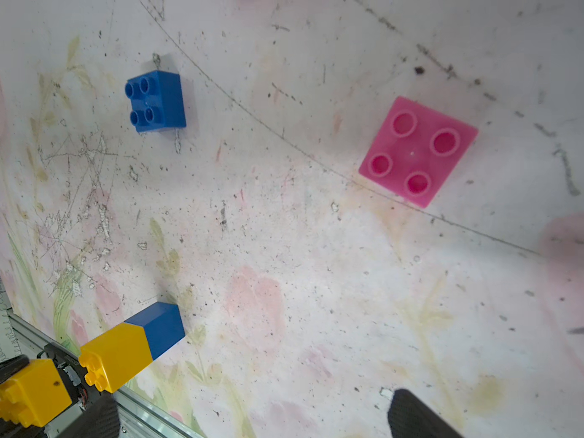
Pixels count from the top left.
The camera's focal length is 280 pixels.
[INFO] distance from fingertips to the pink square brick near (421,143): 11 centimeters
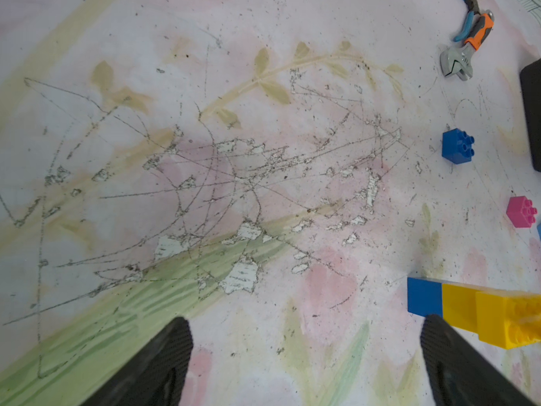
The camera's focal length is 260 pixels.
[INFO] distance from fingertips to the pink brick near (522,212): 42 centimeters
